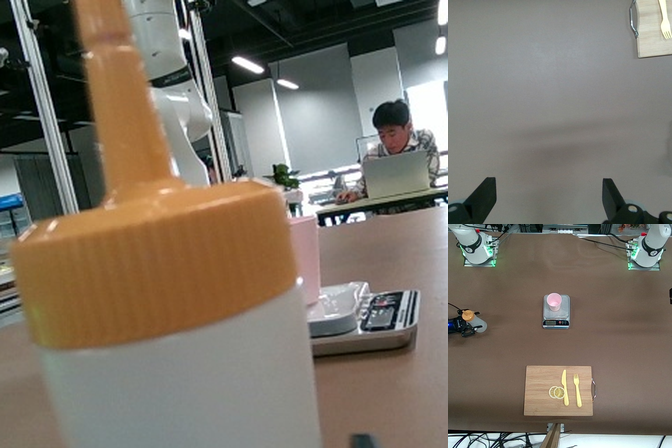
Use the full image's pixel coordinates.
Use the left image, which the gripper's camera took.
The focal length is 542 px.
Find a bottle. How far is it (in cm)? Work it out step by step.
Location: (196, 401)
Endpoints: (29, 327), (296, 273)
Size in pixels = √((296 - 29)² + (327 - 273)²) = 272 px
Real size ≈ 4.8 cm
Distance from the camera = focal length · real size / size in pixels = 542 · 4.8 / 272 = 9.6 cm
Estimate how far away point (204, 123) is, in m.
1.194
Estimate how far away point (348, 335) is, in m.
0.468
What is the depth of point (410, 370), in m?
0.413
